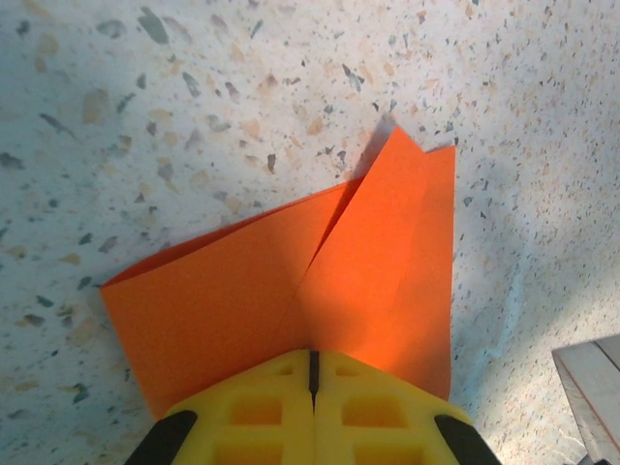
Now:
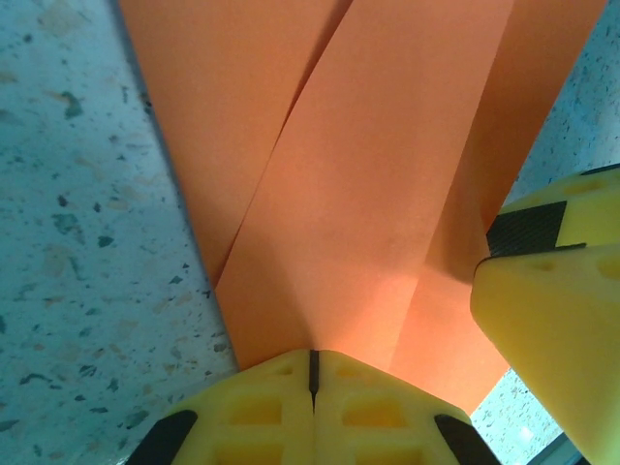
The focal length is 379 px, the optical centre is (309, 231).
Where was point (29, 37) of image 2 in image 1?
[56, 351]
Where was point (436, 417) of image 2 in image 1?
on the gripper
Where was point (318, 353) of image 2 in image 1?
on the gripper
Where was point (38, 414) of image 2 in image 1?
out of view
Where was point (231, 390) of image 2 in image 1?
on the gripper
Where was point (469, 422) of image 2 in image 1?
on the gripper
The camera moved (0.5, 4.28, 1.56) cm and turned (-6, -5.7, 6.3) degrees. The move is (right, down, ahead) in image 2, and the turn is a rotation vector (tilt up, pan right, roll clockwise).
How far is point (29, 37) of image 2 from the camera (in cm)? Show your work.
Match in image 1: (56, 351)
Lens distortion: small
With the camera's turn undone = (56, 351) rotated by (6, 5.7, -6.3) degrees = (125, 326)
Shift in y = 326 - 37 = 289 px
Pixels from centre = 326 - 231 = 95 px
Depth = (focal length × move down - pixels from centre × move ahead) / shift = (379 × 4.28 - 95 × 1.56) / 289 = (1622.12 - 148.2) / 289 = 1473.92 / 289 = 5.1 cm
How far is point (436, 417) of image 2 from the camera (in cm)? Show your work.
Match in image 1: it moves with the camera, so can't triangulate
Depth by eye ≈ 6.1 cm
